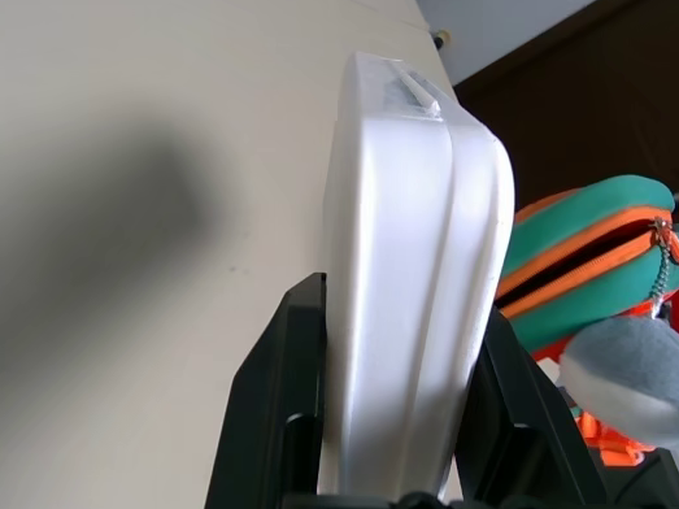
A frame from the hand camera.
> How far is the surface at x=431, y=290 from me, looking through this camera? Give it in millimeters.
85
> I want to know how far the surface at x=364, y=391 is from the camera. Give it in millimeters.
90
> Along the viewing direction, how far away is the surface at x=364, y=413? Give it in millimeters.
91
> How far off is the surface at x=375, y=348 from whoever took this picture? Give it in millimeters.
87
> From this vantage point, how far off is the surface at x=440, y=400? Give it in millimeters.
92
> Estimate how far from the lens the surface at x=496, y=466 is. Give it in millimeters.
84
> What's the range from the camera to the surface at x=383, y=477? Give it in millimeters.
97
